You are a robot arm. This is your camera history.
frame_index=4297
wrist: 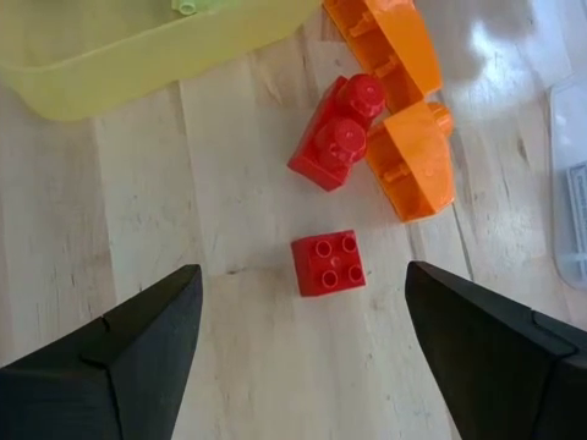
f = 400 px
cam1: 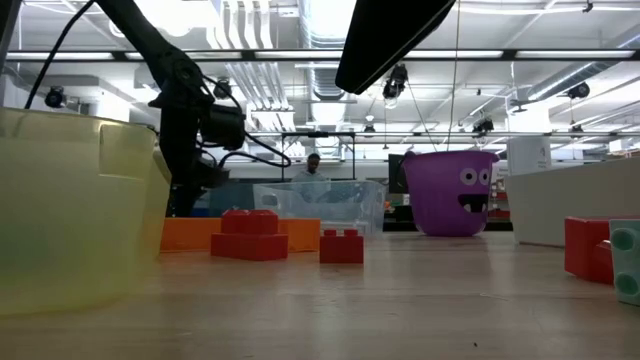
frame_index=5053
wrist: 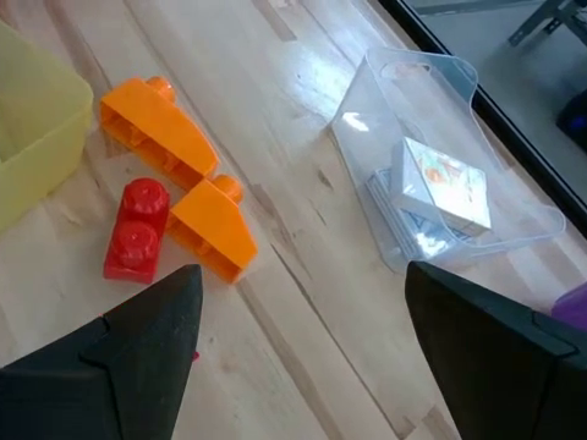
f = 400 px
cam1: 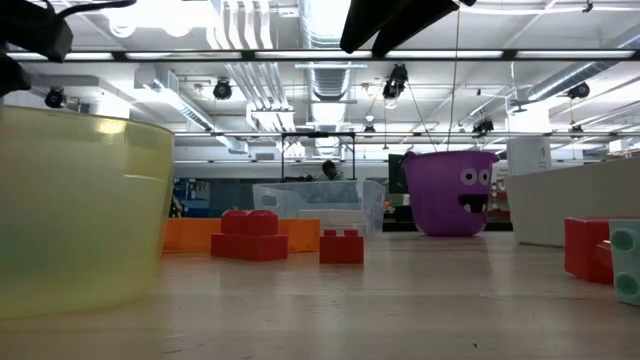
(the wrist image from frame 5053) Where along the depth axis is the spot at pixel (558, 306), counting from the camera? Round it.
37 cm.

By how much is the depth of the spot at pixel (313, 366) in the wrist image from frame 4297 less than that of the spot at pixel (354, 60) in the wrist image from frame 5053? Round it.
25 cm.

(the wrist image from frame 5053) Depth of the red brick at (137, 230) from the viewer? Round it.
24 cm.

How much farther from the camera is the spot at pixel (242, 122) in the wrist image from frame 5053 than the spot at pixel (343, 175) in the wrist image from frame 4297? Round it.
13 cm.

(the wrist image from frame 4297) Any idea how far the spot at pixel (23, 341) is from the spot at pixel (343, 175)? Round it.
18 cm.

